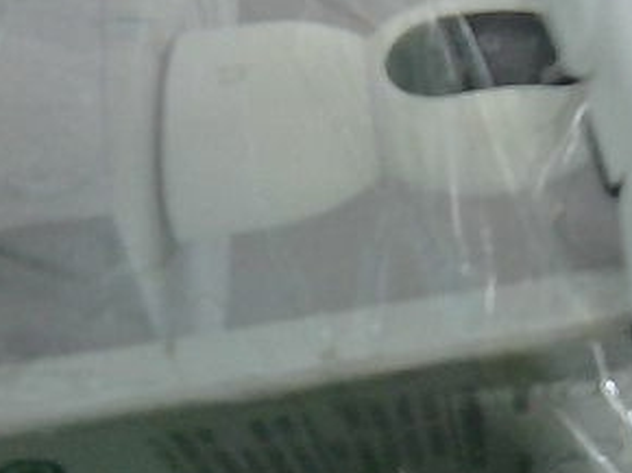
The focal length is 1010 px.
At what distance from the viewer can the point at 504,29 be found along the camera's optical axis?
0.111 meters

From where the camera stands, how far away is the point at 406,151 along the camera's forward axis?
10.4 cm

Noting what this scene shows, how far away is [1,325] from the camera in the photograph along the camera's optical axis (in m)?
0.100

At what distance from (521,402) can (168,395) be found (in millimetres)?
34

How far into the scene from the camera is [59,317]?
10.0 centimetres

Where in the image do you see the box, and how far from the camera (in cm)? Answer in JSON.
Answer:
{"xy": [260, 304], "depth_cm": 9.7}

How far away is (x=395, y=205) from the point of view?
0.101 metres

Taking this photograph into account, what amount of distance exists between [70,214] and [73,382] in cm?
2.0

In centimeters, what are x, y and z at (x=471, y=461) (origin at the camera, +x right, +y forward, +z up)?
(1.7, 11.0, -2.5)

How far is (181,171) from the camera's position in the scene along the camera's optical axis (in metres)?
0.108

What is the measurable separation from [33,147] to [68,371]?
0.029 meters

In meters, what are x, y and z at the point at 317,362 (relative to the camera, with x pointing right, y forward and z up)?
(0.000, 0.092, -0.012)

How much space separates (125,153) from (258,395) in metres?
0.033

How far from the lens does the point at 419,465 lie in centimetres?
10.9

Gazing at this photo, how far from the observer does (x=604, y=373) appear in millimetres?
95
